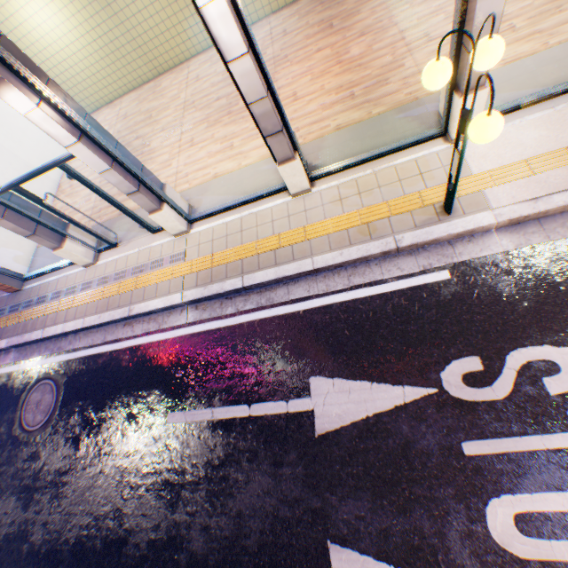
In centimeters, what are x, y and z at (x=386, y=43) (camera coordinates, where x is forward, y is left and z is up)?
(647, -234, 547)

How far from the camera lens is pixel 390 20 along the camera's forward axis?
674 cm

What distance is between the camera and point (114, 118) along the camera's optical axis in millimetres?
10359

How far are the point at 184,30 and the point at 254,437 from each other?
38.7 feet

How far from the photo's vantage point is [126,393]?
5.61 m

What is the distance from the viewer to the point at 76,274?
7.42 m

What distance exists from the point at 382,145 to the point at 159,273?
527cm

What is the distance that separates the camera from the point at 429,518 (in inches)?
130

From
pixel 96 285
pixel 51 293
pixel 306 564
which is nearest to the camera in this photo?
pixel 306 564

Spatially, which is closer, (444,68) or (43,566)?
(444,68)

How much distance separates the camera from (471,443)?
3.43 m

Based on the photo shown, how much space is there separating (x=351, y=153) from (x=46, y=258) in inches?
350

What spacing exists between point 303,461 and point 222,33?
18.2ft

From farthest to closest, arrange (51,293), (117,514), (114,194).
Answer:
(114,194) > (51,293) > (117,514)

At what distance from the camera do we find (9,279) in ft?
25.8

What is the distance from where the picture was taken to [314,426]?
4.14 metres

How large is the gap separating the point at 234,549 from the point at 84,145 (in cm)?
629

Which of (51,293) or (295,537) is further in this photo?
(51,293)

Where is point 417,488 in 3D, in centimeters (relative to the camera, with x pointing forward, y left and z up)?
(345, -162, -249)

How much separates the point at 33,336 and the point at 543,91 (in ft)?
37.9

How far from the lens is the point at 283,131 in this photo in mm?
4445

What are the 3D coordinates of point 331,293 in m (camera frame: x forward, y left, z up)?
(4.84, -0.81, -0.16)

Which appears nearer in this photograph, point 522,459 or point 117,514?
point 522,459
